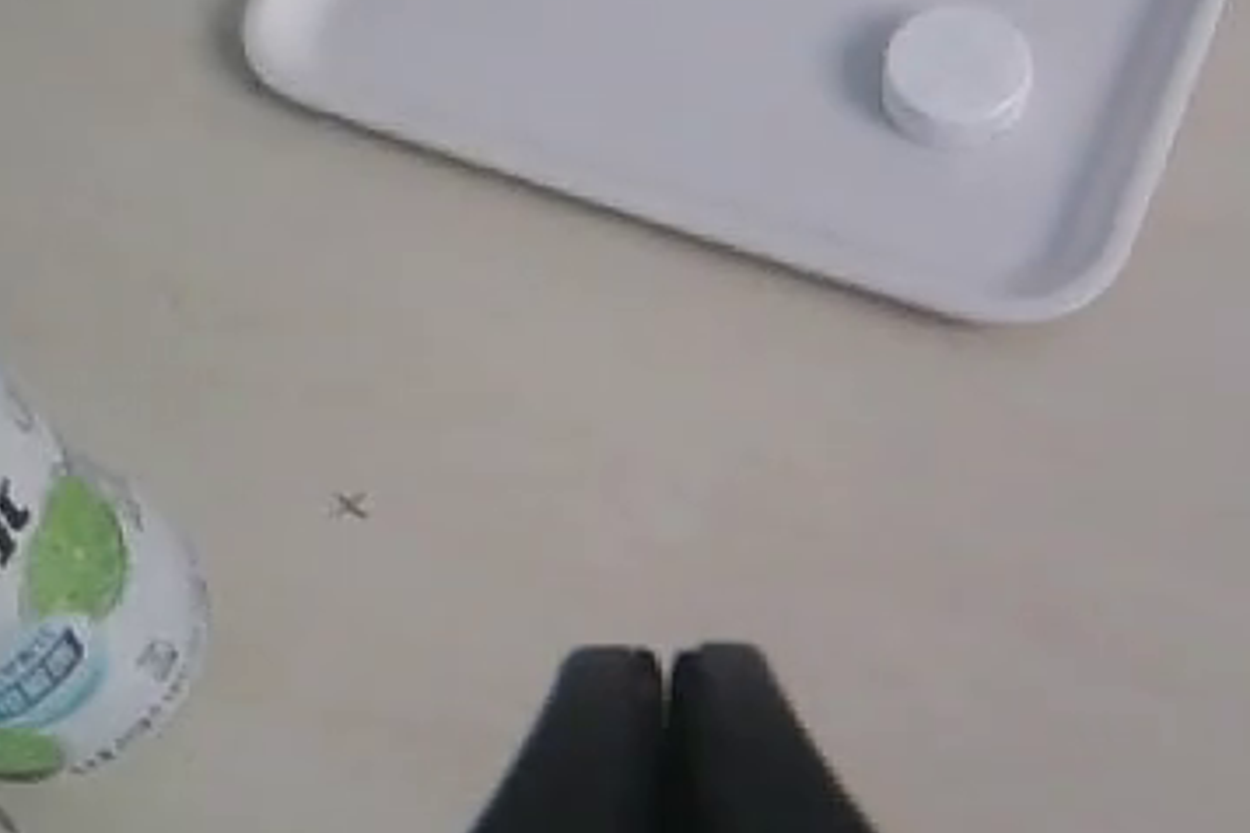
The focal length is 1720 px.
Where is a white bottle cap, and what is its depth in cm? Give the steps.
Location: (954, 92)
Edges: (887, 77), (1031, 77)
Apparent span = 1031 - 887 = 144 px
Physical span ≈ 3.8 cm
Depth = focal length · physical span / apparent span = 1720 · 3.8 / 144 = 45.4 cm
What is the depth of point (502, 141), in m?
0.479
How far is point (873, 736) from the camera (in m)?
0.393
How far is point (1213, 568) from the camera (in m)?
0.403
